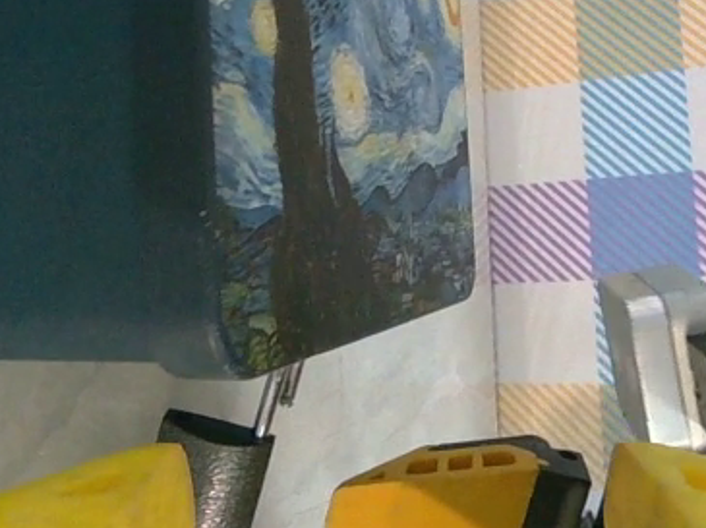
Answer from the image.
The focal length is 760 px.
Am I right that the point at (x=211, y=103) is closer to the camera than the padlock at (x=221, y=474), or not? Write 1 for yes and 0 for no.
1
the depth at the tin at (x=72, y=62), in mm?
around 140 mm
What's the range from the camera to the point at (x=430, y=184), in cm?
around 23.6 cm
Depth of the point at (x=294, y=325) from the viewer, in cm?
around 15.1 cm
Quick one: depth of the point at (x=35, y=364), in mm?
around 189 mm
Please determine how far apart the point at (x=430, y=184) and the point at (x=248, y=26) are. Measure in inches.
around 4.2 in
